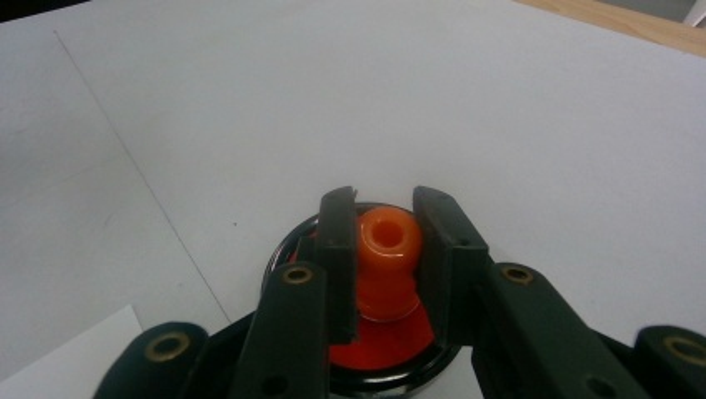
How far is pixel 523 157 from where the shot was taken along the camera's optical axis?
171mm

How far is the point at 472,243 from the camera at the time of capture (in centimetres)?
7.2

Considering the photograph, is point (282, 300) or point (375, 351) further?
point (375, 351)

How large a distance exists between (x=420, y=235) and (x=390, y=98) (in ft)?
0.447

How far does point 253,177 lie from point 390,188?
6.4 centimetres

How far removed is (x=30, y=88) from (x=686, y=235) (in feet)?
1.178

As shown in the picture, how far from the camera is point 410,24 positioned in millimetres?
267

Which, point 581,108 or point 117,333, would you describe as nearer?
point 117,333

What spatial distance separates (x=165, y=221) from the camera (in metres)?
0.155

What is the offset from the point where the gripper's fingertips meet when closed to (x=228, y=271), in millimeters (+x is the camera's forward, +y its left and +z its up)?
(26, 56, -21)

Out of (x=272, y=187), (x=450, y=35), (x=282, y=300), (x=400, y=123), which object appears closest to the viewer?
(x=282, y=300)

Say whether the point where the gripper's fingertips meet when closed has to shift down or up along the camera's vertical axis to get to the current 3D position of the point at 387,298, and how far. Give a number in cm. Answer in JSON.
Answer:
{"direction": "down", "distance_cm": 1.9}

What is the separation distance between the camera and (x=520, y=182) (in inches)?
6.32

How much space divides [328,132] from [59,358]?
0.463 ft

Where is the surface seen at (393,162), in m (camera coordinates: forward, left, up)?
(0.173, -0.020, 0.018)

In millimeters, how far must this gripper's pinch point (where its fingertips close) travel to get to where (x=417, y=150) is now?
75

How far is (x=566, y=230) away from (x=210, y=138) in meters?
0.173

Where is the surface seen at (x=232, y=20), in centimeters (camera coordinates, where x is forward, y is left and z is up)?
(28.5, 9.5, 14.2)

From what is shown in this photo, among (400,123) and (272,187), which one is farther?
(400,123)

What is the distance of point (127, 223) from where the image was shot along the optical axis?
15.6cm

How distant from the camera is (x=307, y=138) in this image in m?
0.187

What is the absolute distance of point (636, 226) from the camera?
0.465 feet

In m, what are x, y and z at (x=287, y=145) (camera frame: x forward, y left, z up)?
(0.185, 0.033, 0.027)

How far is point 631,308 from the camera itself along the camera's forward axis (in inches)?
4.75

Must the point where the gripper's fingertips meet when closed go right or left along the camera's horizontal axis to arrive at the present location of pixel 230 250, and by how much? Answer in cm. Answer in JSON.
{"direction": "left", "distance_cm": 5.7}

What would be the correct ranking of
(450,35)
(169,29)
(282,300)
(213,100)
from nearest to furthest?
(282,300) < (213,100) < (450,35) < (169,29)

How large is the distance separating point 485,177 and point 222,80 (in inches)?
6.66
